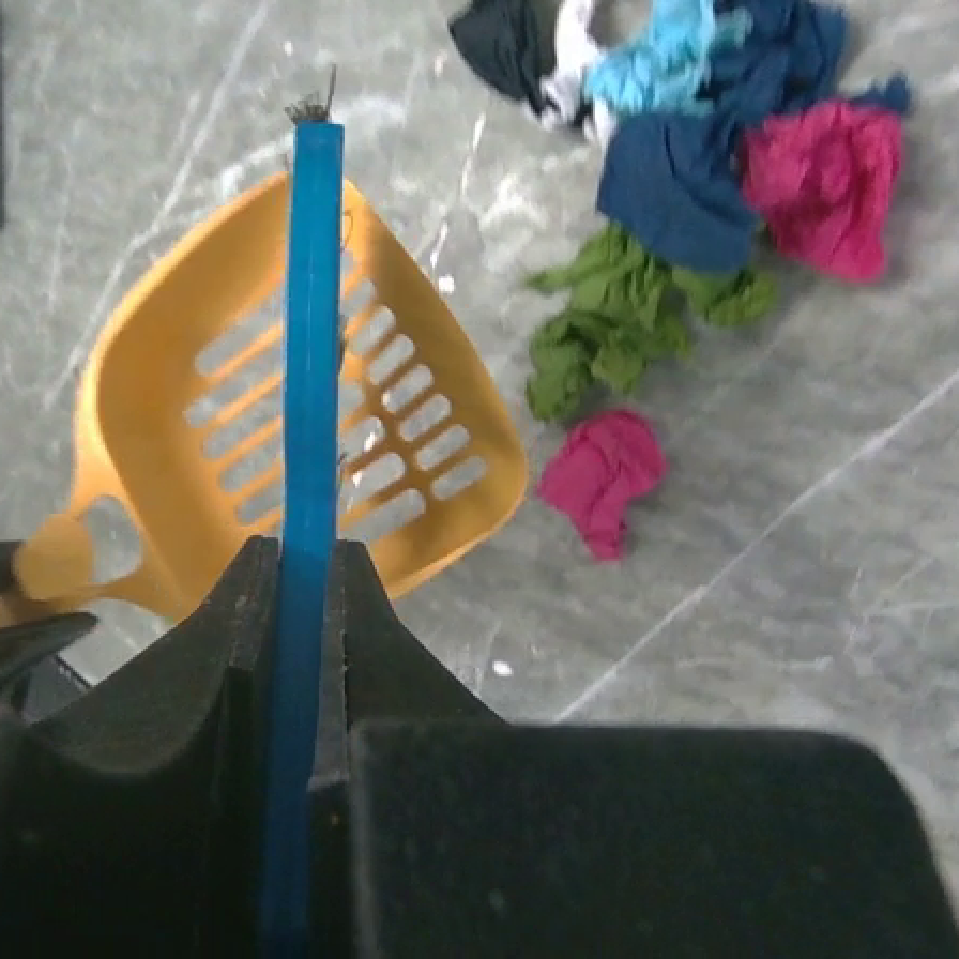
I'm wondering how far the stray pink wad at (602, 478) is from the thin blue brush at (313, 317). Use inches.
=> 7.0
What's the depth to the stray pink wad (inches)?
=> 11.7
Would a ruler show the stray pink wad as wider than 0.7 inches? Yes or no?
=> Yes.
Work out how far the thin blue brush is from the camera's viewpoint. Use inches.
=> 5.7
